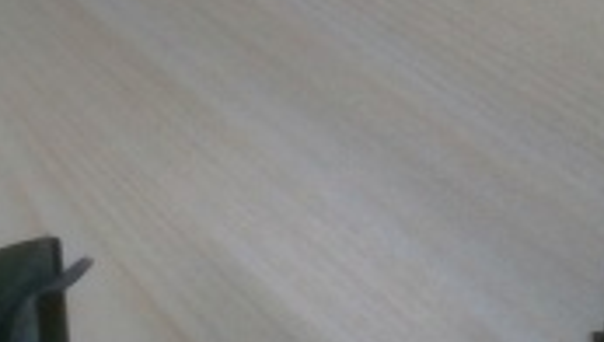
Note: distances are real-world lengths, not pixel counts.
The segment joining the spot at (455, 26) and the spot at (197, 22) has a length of 0.056 m.
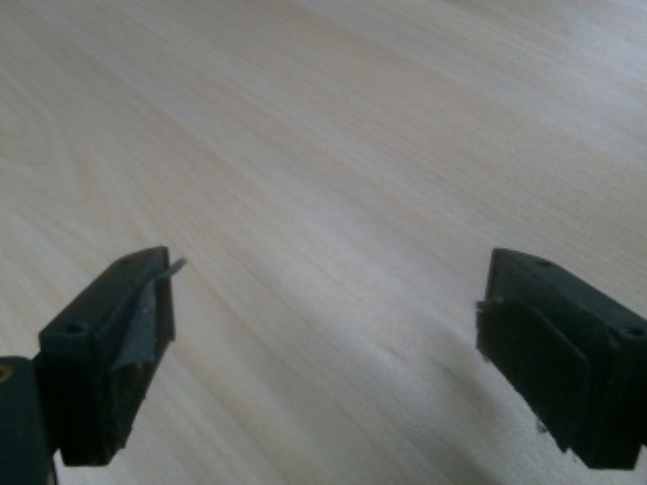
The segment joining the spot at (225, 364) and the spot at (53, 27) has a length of 0.196 m.
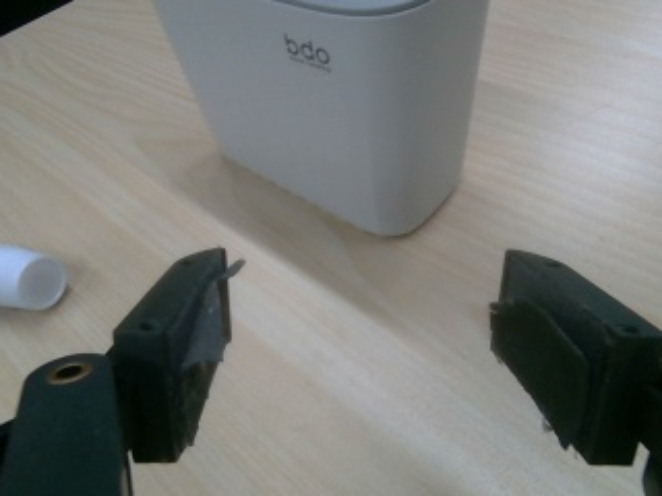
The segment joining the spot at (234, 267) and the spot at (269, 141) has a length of 0.063 m.
